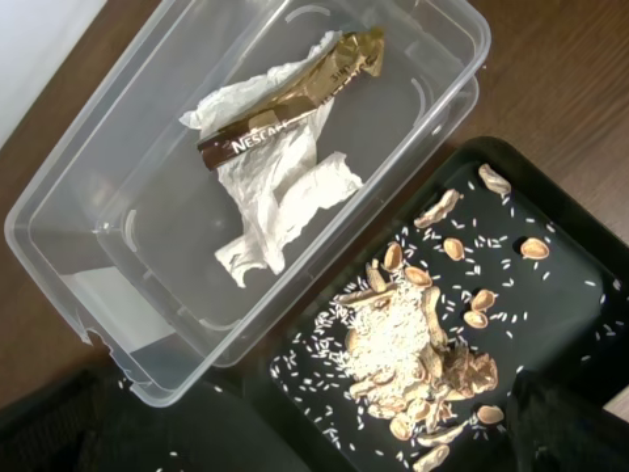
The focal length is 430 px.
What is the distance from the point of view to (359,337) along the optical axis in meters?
0.348

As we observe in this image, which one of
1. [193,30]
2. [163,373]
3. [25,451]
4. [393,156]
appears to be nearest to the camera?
[25,451]

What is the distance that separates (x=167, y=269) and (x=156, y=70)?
17.2 cm

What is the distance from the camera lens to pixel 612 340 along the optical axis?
31.1 centimetres

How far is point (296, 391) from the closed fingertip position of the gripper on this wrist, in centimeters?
28.3

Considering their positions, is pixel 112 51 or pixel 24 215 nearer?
pixel 24 215

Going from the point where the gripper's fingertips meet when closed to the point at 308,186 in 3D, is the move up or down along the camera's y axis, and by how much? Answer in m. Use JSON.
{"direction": "up", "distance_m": 0.073}

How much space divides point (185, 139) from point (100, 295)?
0.502 feet

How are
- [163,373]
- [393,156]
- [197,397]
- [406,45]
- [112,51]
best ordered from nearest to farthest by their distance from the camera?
1. [393,156]
2. [163,373]
3. [406,45]
4. [197,397]
5. [112,51]

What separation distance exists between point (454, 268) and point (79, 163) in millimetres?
297

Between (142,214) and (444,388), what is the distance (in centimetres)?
30.2

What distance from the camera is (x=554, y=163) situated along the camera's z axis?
1.050 feet

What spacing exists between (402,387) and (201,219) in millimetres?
222

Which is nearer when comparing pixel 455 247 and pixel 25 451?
pixel 25 451

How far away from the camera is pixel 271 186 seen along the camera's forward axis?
324 mm

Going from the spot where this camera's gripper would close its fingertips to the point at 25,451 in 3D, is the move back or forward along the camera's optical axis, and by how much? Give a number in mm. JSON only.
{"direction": "back", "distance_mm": 27}

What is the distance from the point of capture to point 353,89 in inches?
13.85

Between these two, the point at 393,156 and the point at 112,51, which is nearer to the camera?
the point at 393,156

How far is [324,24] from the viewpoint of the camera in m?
0.357

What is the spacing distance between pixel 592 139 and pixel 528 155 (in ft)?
0.147

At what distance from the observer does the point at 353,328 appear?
0.349m

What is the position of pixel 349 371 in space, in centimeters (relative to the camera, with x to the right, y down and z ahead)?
(2.8, 11.1, 35.0)

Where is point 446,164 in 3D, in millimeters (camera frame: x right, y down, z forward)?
(103, -56, 335)

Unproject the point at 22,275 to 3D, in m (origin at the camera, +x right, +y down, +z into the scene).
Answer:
(-0.300, 0.041, 0.426)

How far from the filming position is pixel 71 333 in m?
0.412

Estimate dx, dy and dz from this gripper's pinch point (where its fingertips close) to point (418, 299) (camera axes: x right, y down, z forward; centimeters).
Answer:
(8.5, 1.6, 24.3)

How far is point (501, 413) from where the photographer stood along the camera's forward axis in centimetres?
32.6
